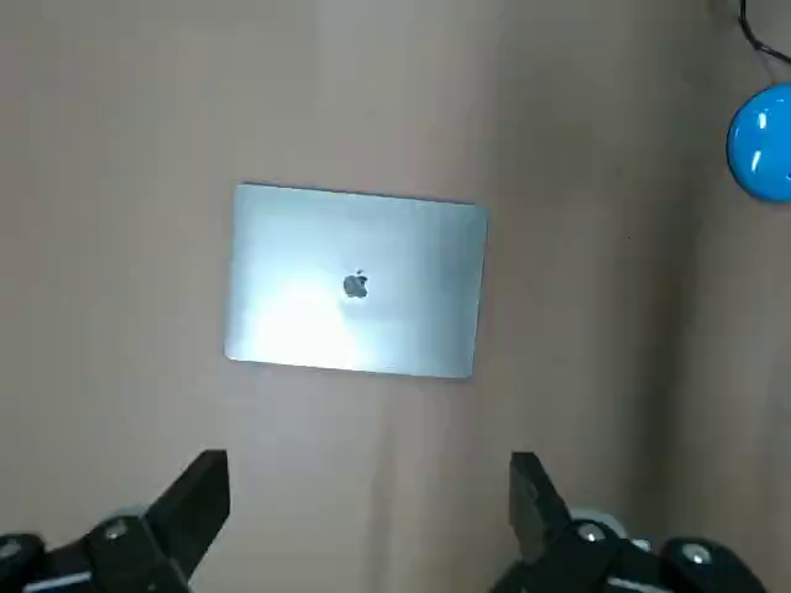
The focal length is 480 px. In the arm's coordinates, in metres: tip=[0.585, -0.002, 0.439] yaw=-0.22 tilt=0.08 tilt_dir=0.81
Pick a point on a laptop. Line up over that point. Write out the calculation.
Laptop: pixel (356, 283)
Where the gripper would land: (382, 323)
Error right in the picture ≈ -0.032 m
Error up in the picture ≈ 0.049 m
Picture right, in the arm's axes = (cos(yaw), sin(yaw)) = (cos(-0.22), sin(-0.22)) = (0.976, -0.218)
Picture up, in the arm's axes = (-sin(yaw), cos(yaw)) = (0.218, 0.976)
Move = error right × picture right + error up × picture up = -0.032 × (0.976, -0.218) + 0.049 × (0.218, 0.976) = (-0.021, 0.055) m
Target = tip + move = (0.585, -0.002) + (-0.021, 0.055) = (0.564, 0.053) m
Distance to move = √((-0.021)² + 0.055²) = 0.059 m
Lined up before moving (within 0.02 m)? 0.059 ≥ 0.02, so no
